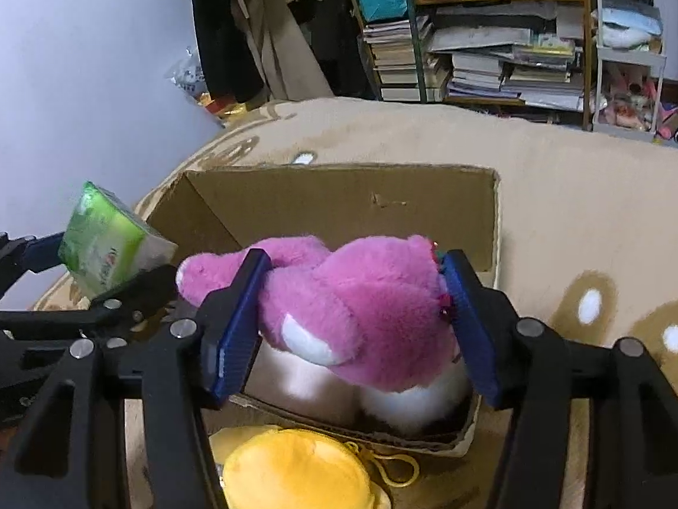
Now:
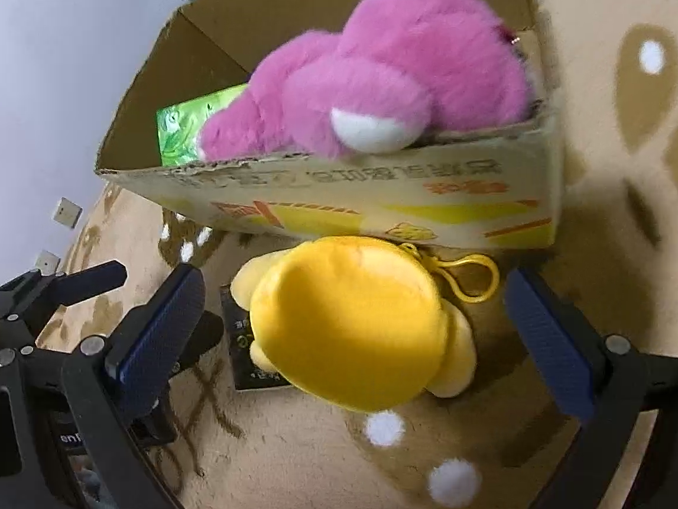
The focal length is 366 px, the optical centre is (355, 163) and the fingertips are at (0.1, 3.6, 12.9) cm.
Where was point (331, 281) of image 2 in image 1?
[291, 464]
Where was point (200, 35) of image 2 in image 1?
[200, 200]
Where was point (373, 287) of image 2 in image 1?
[321, 472]
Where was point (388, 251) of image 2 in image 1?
[336, 447]
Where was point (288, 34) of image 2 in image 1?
[285, 231]
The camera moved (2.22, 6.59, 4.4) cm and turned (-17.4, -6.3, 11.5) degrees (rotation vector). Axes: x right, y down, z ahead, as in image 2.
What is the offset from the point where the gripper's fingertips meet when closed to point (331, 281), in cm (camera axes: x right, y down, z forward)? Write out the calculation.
In image 1: (291, 464)
Lens distortion: noticeable, but triangulation still works here
With the camera's turn undone = (291, 464) rotated by (17.4, 6.3, -11.5) degrees = (380, 312)
Disparity in x = 380 − 331 = 49 px
Pixels from centre = 380 − 355 = 25 px
Depth = (focal length × move right − pixels from centre × move ahead) / disparity = (366 × 2.22 − 25 × 4.4) / 49 = (812.52 − 110) / 49 = 702.52 / 49 = 14.3 cm
Right of the camera ≈ -0.9 cm
Down from the camera ≈ 4.8 cm
From the fingertips = (right, down, depth) − fingertips = (-0.9, 4.8, 14.3) − (0.1, 3.6, 12.9) = (-1.0, 1.2, 1.4) cm
Is that point where the fingertips would close? maybe
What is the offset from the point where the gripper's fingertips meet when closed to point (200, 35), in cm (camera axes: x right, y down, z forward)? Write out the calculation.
In image 1: (200, 200)
Lens distortion: too large to triangulate
Depth by eye ≈ 26.4 cm
Right of the camera ≈ -12.5 cm
Down from the camera ≈ -10.4 cm
From the fingertips = (right, down, depth) − fingertips = (-12.5, -10.4, 26.4) − (0.1, 3.6, 12.9) = (-12.6, -14.0, 13.5) cm
Is that point where the fingertips would close? no
